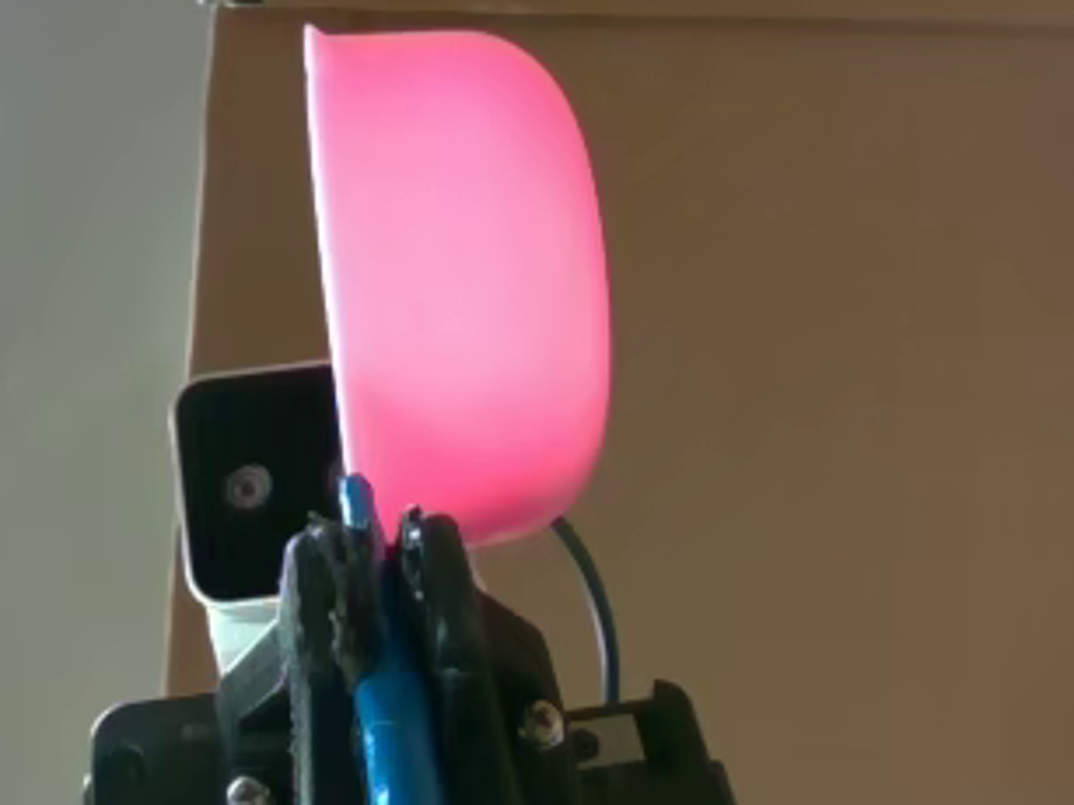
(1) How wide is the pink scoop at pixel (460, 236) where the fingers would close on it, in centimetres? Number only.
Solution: 3.5
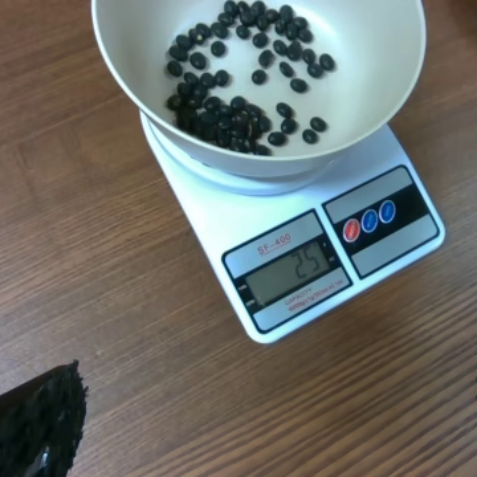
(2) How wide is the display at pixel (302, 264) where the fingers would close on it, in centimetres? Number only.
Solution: 2.0
